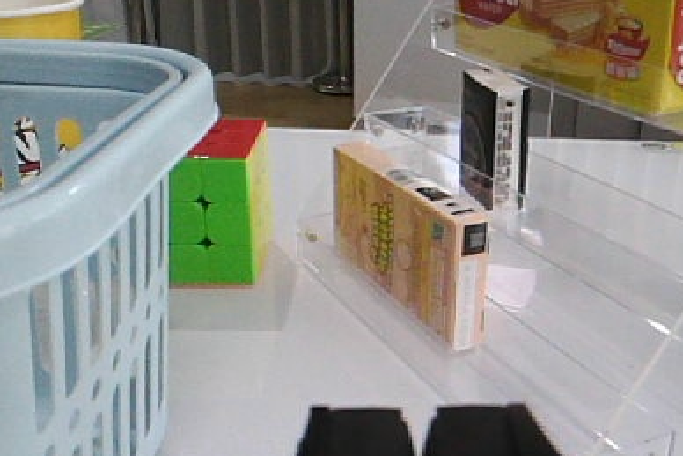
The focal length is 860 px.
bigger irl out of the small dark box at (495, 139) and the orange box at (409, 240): the orange box
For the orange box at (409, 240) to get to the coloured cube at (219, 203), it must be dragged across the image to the left.
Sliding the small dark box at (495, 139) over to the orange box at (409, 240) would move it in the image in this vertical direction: down.
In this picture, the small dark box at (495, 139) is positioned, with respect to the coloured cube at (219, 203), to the right.
